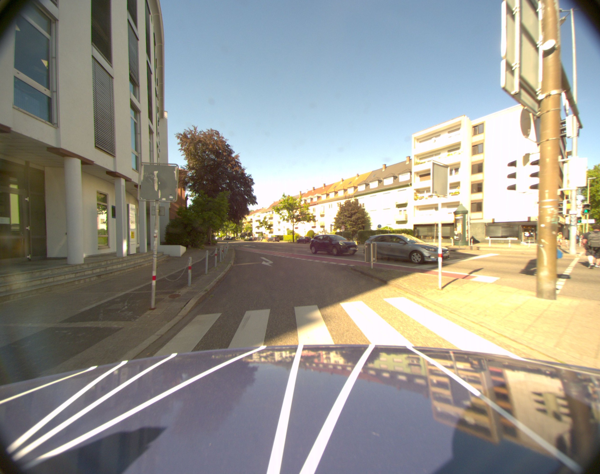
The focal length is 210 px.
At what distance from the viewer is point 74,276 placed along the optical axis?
21.1 ft

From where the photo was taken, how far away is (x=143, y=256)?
11.2m

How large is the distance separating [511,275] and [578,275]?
85.0 inches

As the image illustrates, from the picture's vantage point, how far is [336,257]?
14.7m

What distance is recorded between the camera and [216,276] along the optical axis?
8563 millimetres

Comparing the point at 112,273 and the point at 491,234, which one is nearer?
the point at 112,273

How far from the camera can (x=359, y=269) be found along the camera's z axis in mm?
8624

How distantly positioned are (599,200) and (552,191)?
87.3m

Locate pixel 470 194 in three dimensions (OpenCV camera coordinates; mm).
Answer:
(24907, -6635, 30941)

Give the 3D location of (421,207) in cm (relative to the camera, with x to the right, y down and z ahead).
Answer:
(2010, -532, 3526)

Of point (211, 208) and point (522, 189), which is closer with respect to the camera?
point (522, 189)

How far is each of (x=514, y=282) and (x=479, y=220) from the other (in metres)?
31.0

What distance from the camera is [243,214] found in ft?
110

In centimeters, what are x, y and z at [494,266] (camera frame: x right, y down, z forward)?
(864, 124, 942)

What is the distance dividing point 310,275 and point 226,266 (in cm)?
530

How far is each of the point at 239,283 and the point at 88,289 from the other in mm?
4295

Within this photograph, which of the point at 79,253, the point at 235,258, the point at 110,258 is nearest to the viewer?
the point at 79,253

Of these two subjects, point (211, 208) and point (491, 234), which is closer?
point (211, 208)

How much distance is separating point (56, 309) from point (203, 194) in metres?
24.4

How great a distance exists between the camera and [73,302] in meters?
5.16

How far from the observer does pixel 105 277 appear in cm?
716

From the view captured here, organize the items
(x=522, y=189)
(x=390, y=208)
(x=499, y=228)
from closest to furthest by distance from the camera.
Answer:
(x=522, y=189) < (x=499, y=228) < (x=390, y=208)

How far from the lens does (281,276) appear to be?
342 inches
